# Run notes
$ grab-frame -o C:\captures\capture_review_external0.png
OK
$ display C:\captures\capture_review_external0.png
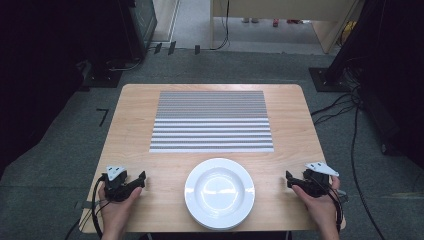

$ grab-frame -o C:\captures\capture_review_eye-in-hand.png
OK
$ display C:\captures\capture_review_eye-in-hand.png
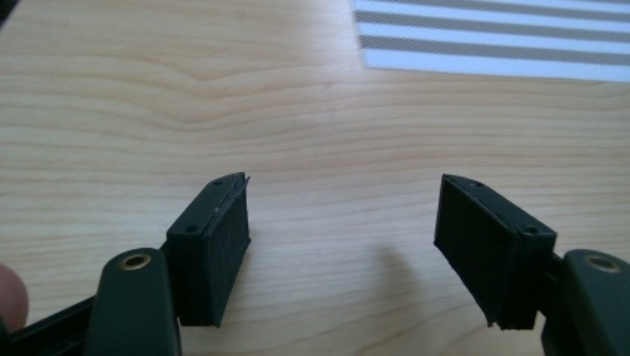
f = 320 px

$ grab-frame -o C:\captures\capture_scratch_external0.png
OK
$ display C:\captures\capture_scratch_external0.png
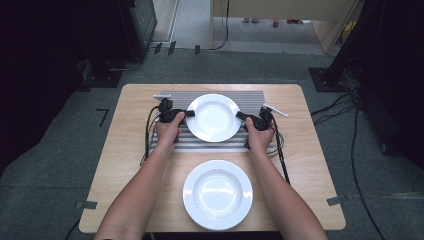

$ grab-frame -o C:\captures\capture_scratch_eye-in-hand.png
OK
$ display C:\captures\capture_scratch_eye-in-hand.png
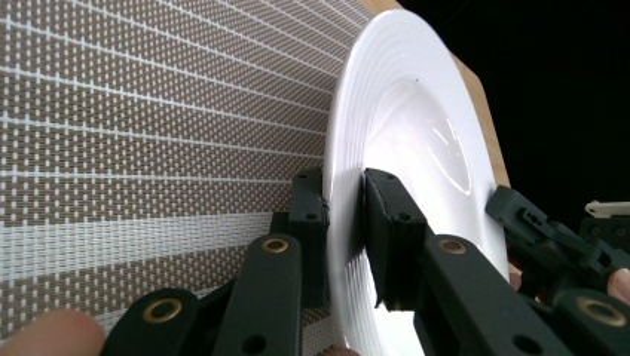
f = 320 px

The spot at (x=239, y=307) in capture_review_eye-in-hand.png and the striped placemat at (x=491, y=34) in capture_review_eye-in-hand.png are 20.4 centimeters apart.
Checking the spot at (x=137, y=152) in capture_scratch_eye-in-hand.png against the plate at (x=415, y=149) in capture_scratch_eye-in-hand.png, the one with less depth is the spot at (x=137, y=152) in capture_scratch_eye-in-hand.png.
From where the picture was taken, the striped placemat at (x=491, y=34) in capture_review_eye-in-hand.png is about 19.4 centimeters away.
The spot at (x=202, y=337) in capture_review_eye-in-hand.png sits 9.7 centimeters from the camera.
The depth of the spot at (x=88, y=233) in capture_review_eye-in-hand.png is 10.8 centimeters.
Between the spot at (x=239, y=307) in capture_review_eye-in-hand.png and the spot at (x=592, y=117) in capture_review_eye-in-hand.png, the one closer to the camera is the spot at (x=239, y=307) in capture_review_eye-in-hand.png.
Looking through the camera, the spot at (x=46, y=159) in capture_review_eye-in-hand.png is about 12.0 centimeters away.
